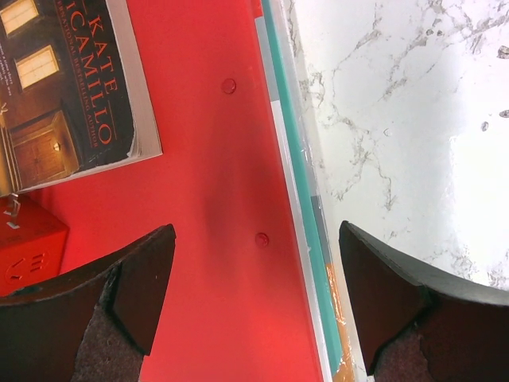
> Two claims: the red folder is to the left of the book, or the red folder is to the right of the book, from the camera's view. Which direction appears in the false claim: left or right?
left
> Ignoring the half of the frame that the book is missing from, which half remains to look at, left or right?
left
